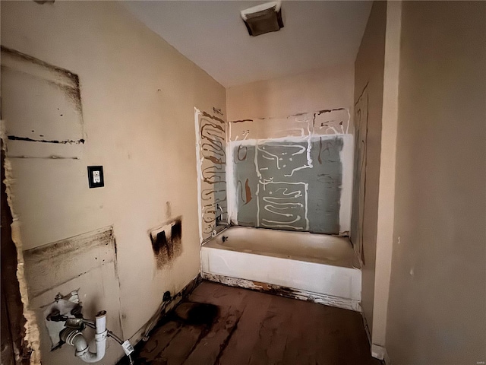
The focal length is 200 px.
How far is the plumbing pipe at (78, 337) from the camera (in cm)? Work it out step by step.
Endpoints: (97, 312), (97, 362)
Real span ≈ 24.6 cm
Span in the image = 362 − 312 = 50 px
Depth = focal length × real span / span in the image = 200 × 24.6 / 50 = 98.4 cm
